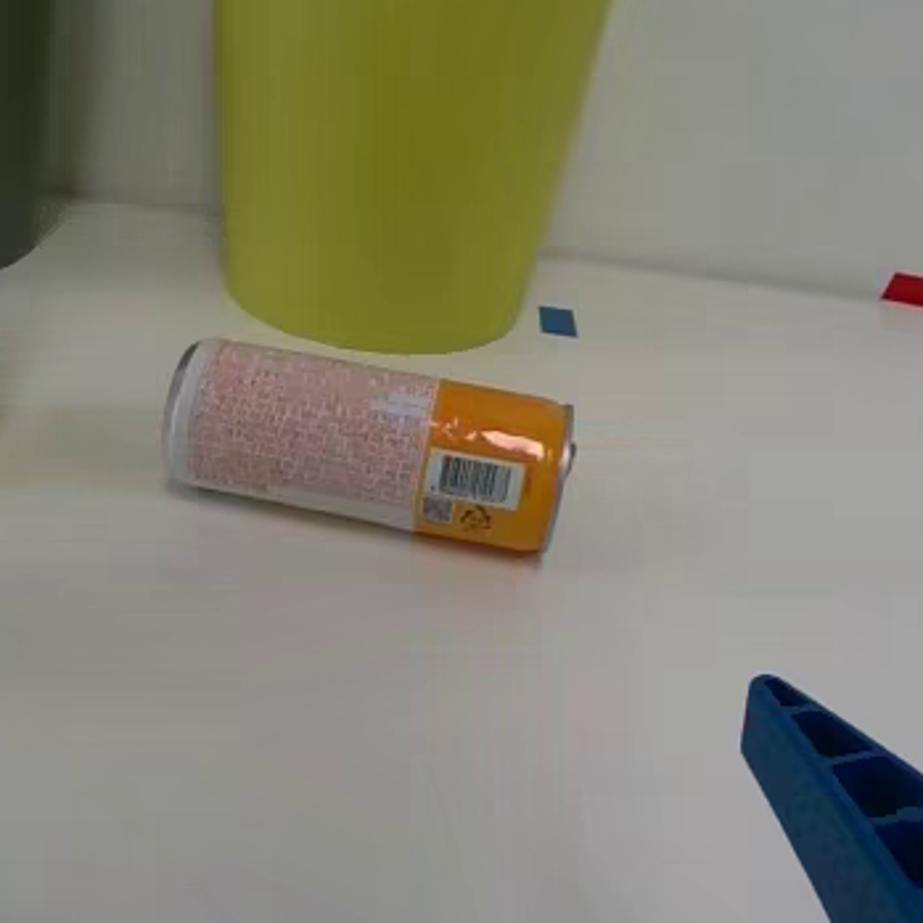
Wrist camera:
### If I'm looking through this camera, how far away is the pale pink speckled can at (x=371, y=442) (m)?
0.336 m

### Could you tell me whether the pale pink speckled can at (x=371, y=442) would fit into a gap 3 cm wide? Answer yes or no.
No

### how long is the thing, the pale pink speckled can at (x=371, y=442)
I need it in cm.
13.2 cm

